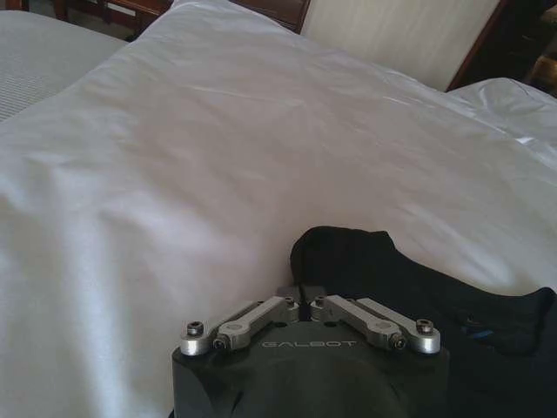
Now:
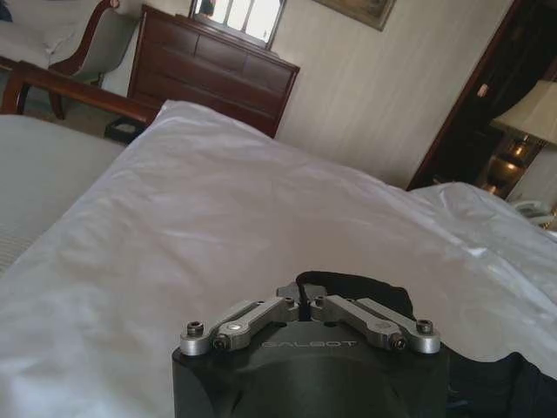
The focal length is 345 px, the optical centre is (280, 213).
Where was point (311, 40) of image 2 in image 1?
out of view
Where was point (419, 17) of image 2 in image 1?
out of view
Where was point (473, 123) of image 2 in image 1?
[518, 24]
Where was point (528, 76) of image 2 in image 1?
out of view
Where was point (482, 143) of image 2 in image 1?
[527, 48]
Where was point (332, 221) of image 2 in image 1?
[367, 97]
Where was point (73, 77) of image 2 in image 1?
out of view
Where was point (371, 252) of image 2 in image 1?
[410, 125]
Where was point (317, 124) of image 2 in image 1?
[340, 37]
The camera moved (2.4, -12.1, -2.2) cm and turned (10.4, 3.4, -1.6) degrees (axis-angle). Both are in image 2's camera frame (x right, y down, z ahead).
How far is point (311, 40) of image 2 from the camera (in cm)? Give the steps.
Match in image 1: out of view, so can't triangulate
Estimated depth ≈ 291.0 cm
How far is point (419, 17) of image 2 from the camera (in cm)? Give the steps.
Match in image 1: out of view, so can't triangulate
Estimated depth ≈ 290.3 cm
